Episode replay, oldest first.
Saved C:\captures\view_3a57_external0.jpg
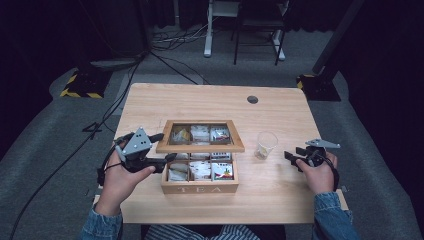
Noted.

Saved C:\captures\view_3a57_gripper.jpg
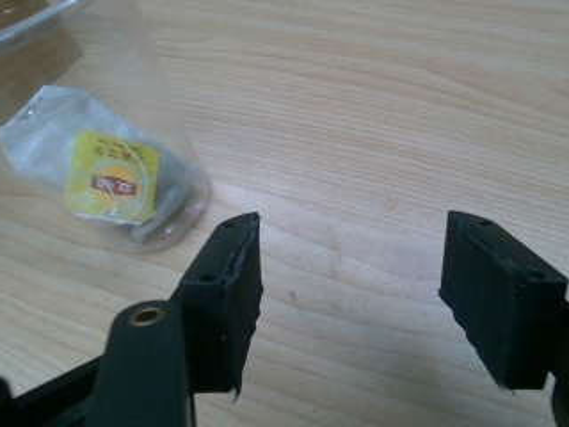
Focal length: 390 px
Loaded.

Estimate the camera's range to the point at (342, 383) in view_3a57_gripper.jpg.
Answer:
12.2 cm
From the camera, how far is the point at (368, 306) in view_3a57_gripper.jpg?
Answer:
13.3 cm
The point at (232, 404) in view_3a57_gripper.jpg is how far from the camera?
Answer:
12.5 cm
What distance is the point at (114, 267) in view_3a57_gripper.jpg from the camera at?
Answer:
16.1 cm
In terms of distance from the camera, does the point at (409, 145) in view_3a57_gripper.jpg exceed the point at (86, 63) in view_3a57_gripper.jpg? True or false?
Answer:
False
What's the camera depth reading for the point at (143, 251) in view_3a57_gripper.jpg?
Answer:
16.1 cm
